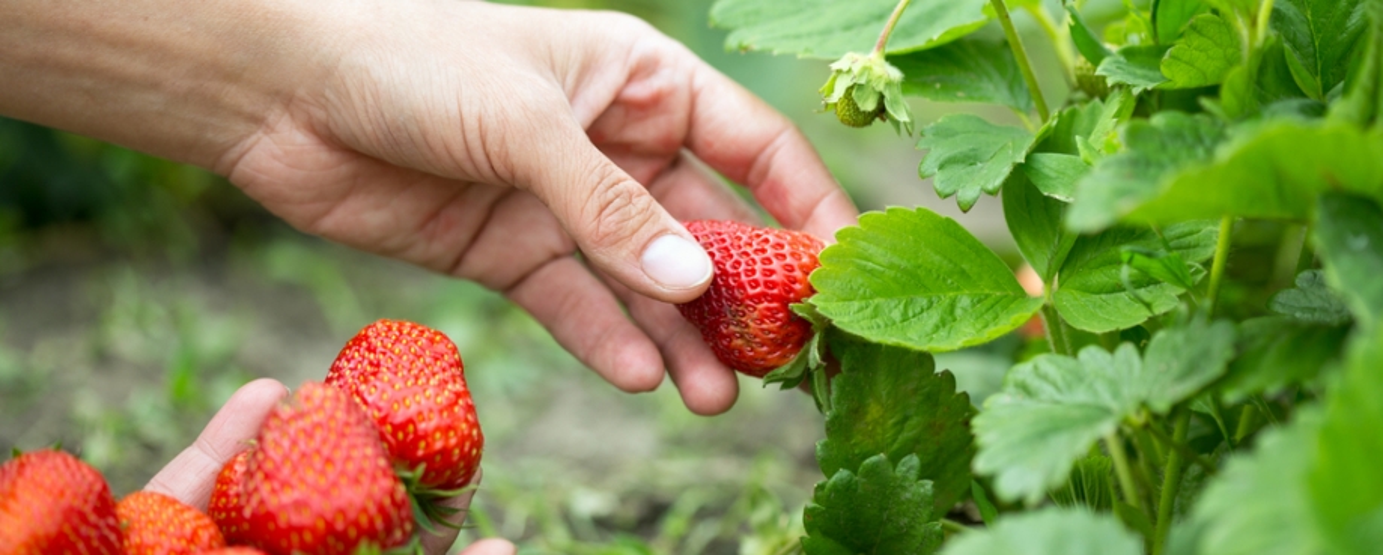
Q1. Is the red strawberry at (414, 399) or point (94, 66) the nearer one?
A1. red strawberry at (414, 399)

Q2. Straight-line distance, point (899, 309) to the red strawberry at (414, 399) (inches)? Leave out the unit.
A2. 5.1

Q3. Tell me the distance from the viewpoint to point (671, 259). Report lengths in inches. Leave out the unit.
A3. 16.3

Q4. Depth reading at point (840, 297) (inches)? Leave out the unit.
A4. 15.0

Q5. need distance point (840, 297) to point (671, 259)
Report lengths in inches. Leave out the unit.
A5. 2.3

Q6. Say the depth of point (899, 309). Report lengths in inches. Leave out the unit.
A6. 14.8

